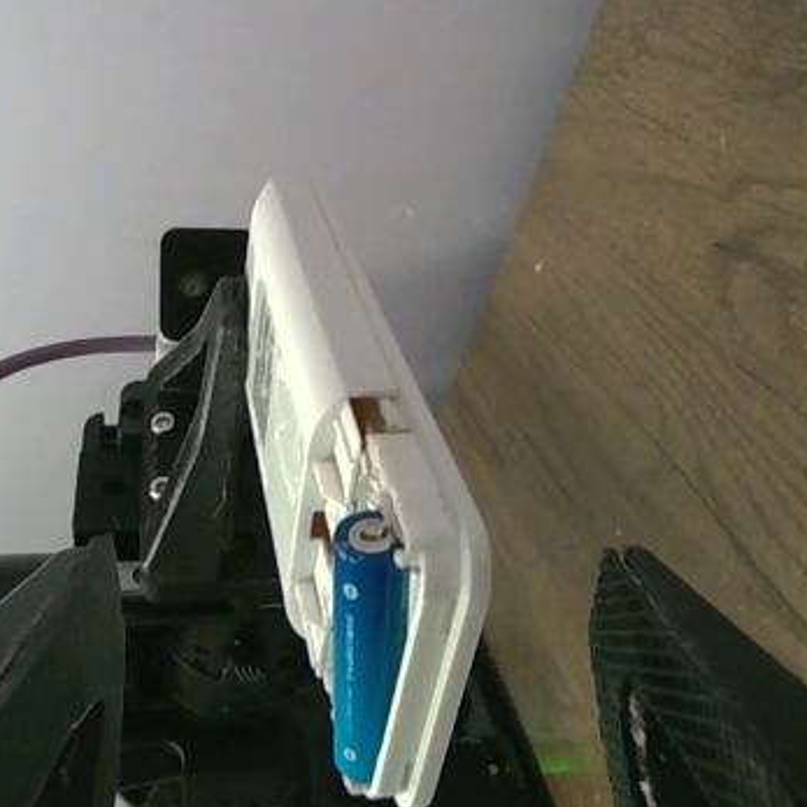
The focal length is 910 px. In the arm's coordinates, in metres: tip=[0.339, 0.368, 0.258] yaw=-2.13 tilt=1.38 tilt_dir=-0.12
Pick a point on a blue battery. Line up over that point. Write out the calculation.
Blue battery: at (370, 587)
Spot straight below the gripper: right of the image
Offset right in the image ≈ -0.021 m
Offset up in the image ≈ 0.008 m
Image right, in the arm's axes = (cos(yaw), sin(yaw)) = (cos(-2.13), sin(-2.13)) = (-0.531, -0.848)
Image up, in the arm's axes = (-sin(yaw), cos(yaw)) = (0.848, -0.531)
Move = offset right × image right + offset up × image up = -0.021 × (-0.531, -0.848) + 0.008 × (0.848, -0.531) = (0.018, 0.014) m
Target = tip + move = (0.339, 0.368) + (0.018, 0.014) = (0.357, 0.382) m
Length of the move = √(0.018² + 0.014²) = 0.023 m
Lined up before moving (within 0.02 m)? 0.023 ≥ 0.02, so no
